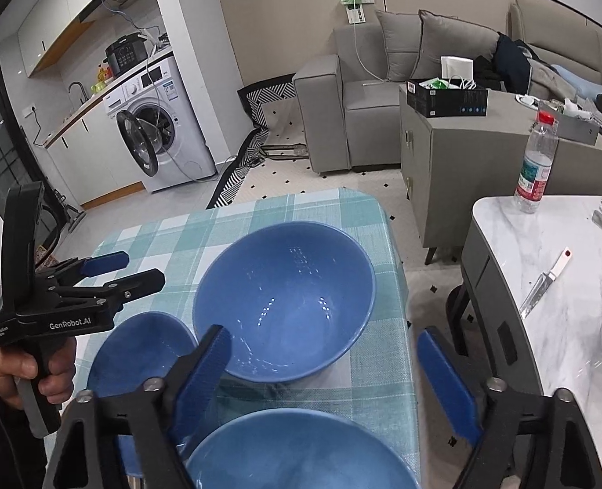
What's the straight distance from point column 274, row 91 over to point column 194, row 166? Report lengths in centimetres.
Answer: 77.4 cm
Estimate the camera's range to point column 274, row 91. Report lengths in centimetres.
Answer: 169.8 cm
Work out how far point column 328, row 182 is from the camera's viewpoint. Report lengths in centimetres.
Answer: 129.4 cm
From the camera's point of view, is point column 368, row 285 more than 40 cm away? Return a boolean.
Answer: false
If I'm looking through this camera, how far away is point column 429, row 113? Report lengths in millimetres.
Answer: 513 mm
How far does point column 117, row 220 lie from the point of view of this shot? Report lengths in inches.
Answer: 66.4 in
